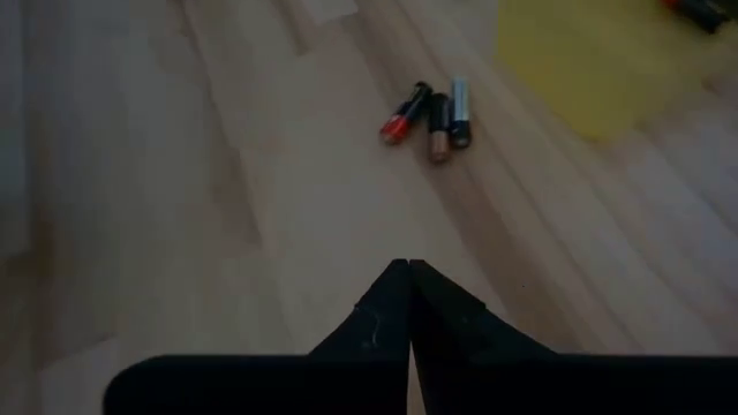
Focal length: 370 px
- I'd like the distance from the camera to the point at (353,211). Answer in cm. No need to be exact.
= 23
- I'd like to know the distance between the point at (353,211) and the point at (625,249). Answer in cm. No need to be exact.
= 16
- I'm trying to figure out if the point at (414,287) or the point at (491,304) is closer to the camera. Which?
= point at (414,287)
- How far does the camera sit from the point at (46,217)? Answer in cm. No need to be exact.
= 24
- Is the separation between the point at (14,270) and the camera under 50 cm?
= yes
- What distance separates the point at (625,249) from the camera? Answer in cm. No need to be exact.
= 21
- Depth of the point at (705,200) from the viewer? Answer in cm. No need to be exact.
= 22
